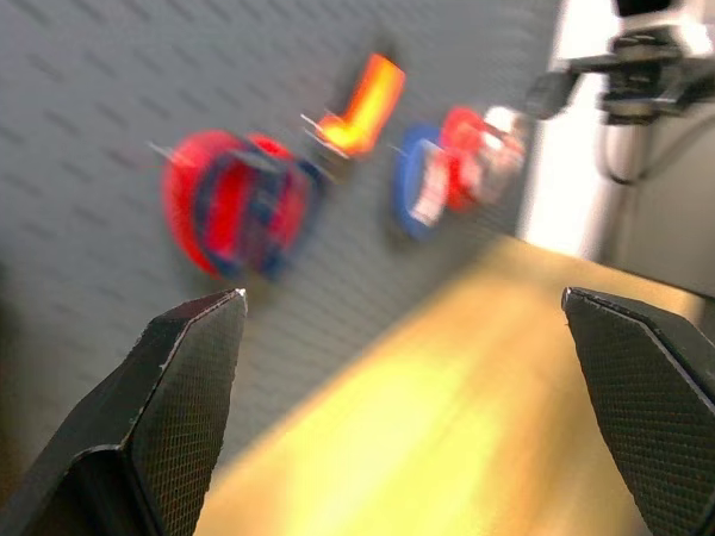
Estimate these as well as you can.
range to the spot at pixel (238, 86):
0.304 m.
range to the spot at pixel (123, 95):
0.250 m.
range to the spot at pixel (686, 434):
0.065 m.
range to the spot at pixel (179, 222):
0.283 m.
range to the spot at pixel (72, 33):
0.223 m.
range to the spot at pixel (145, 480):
0.061 m.
